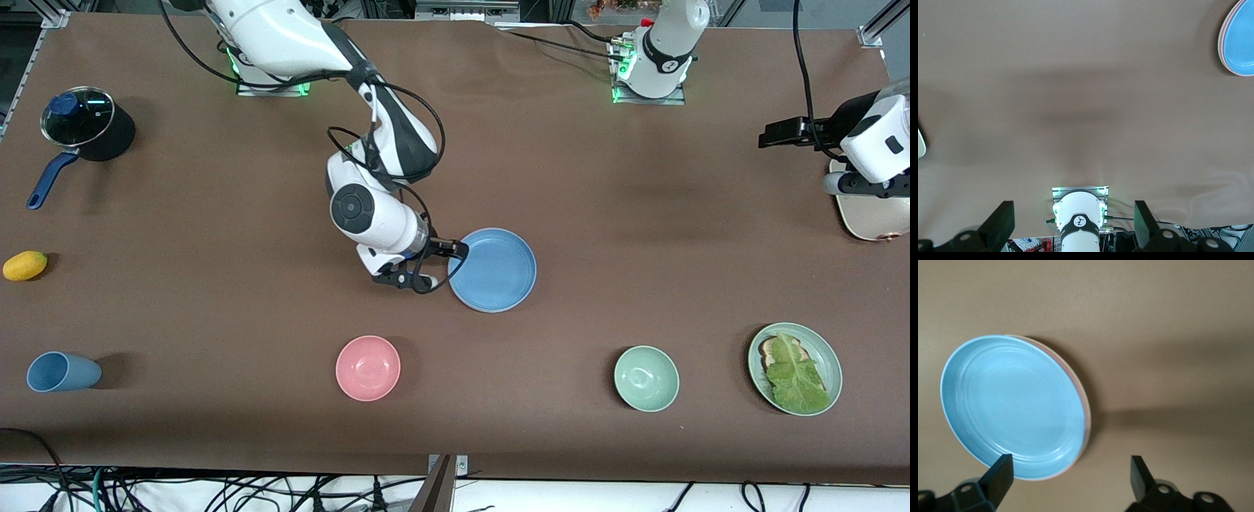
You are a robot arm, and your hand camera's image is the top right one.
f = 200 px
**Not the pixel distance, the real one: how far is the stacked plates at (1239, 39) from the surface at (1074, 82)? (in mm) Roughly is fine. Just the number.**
413

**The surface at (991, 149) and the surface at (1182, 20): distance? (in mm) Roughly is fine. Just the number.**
610

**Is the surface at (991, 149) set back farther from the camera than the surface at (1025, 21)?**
Yep

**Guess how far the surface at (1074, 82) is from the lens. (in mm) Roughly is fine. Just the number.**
521

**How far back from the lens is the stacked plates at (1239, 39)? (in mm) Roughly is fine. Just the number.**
487

